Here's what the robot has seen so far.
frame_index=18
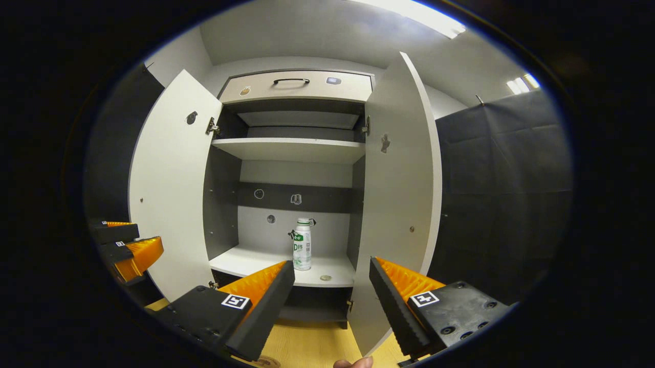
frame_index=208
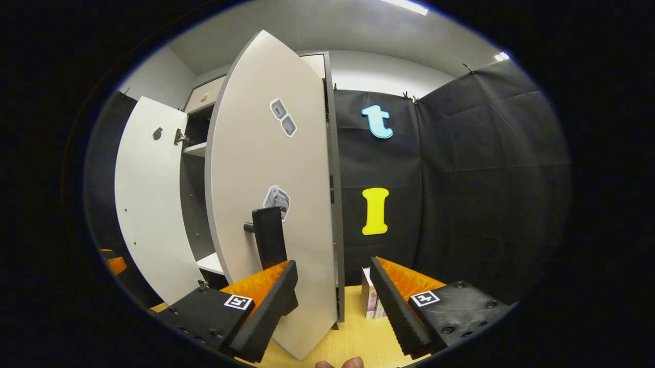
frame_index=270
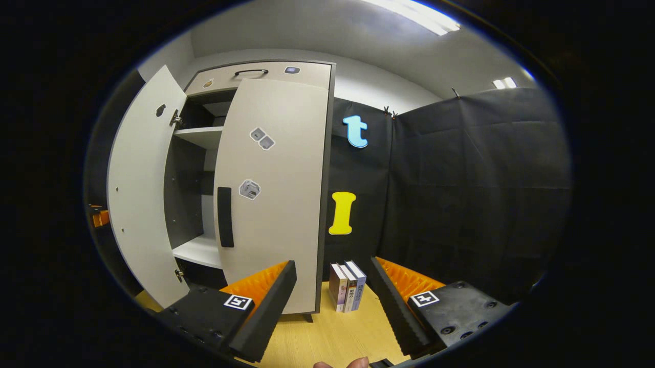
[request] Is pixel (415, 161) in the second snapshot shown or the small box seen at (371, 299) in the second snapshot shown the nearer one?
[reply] The small box seen at (371, 299) in the second snapshot shown
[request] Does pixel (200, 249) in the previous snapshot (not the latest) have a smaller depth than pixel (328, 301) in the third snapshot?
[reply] Yes
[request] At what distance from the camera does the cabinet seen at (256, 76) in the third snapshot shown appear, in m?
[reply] 0.360m
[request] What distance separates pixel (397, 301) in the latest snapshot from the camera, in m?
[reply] 0.067m
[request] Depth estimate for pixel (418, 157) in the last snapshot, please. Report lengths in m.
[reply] 0.982m
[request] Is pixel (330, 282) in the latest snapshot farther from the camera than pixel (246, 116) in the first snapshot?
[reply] Yes
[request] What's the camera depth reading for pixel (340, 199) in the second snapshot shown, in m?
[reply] 0.349m
